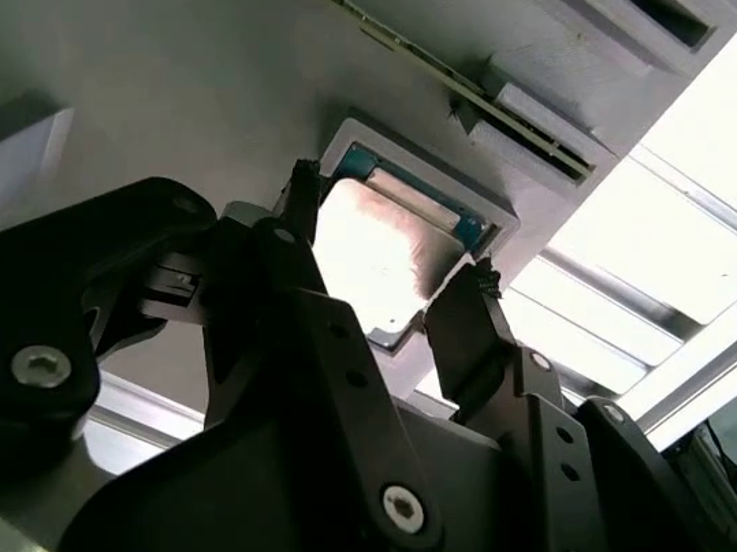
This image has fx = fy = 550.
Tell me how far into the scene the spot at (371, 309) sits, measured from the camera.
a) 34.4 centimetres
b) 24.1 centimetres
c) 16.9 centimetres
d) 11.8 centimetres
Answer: c) 16.9 centimetres
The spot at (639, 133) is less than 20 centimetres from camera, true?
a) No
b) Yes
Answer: b) Yes
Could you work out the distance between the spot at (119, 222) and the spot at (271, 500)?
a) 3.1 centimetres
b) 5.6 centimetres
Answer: b) 5.6 centimetres
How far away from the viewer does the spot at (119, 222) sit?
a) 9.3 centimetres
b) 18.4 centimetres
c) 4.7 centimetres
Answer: a) 9.3 centimetres
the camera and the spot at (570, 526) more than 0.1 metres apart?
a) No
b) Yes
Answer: a) No
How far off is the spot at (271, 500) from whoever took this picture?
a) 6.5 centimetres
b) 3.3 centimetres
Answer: a) 6.5 centimetres
